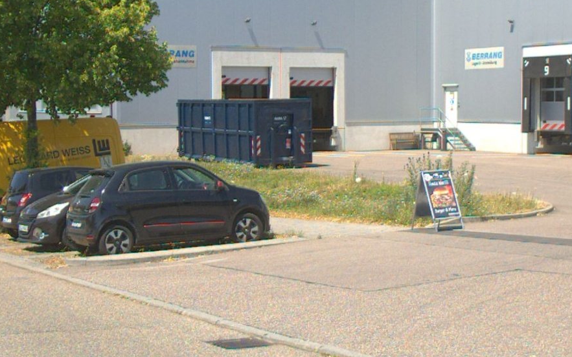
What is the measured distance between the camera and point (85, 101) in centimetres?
2323

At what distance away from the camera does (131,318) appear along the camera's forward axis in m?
11.2

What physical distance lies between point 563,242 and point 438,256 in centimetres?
208

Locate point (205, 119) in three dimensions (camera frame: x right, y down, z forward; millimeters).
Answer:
(-3193, -2257, 41743)

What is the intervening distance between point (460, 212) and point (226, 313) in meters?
8.55

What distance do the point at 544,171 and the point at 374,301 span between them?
2432 cm

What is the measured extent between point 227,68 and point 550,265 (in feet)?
127

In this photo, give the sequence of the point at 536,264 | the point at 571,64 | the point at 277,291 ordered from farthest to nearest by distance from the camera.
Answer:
1. the point at 571,64
2. the point at 536,264
3. the point at 277,291

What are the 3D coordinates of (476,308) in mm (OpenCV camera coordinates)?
(1944, 1260, 10678)

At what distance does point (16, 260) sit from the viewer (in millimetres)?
18047

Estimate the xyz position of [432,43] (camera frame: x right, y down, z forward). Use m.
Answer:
(8.00, -7.06, 56.96)

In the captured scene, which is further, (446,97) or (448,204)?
(446,97)

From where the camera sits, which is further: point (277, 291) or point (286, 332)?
point (277, 291)

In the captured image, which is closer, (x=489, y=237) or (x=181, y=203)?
(x=489, y=237)

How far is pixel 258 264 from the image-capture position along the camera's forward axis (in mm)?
15546

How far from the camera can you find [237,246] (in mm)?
17630

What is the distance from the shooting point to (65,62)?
23.5 m

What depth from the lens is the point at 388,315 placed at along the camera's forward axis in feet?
34.3

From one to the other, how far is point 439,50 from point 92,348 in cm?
4888

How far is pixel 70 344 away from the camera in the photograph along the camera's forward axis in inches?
381

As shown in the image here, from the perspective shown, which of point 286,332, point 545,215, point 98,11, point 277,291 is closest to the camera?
point 286,332

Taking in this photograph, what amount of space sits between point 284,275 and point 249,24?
38090 mm

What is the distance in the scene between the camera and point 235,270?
1509 centimetres
